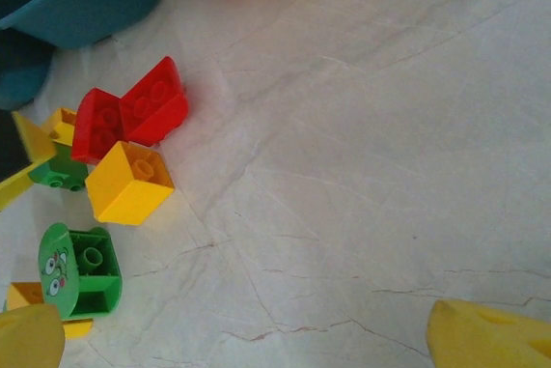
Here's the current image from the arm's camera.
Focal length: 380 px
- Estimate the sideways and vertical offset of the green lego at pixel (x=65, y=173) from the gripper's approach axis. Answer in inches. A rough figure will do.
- Left by 5 in / down by 2 in
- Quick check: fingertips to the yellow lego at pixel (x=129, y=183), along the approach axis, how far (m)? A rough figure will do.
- 0.12 m
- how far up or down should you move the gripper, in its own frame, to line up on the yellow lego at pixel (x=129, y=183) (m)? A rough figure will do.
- Down by 0.02 m
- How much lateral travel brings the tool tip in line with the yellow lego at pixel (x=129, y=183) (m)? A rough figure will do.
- Left by 0.06 m
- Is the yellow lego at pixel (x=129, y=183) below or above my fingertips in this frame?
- Above
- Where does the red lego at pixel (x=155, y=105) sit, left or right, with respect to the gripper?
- Left
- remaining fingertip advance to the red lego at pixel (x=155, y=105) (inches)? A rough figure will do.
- 6 in
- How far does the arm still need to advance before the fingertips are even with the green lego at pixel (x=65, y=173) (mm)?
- 179 mm
